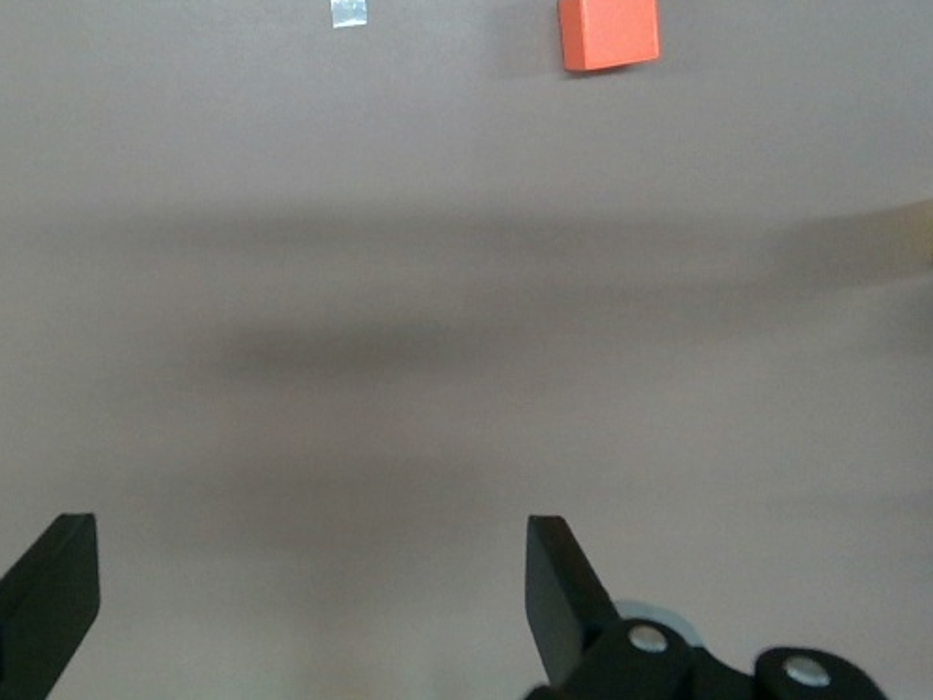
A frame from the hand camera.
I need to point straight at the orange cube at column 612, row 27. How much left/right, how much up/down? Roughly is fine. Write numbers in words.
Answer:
right seventeen centimetres, up eighteen centimetres
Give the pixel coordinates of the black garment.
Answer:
not found
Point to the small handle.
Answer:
not in this picture
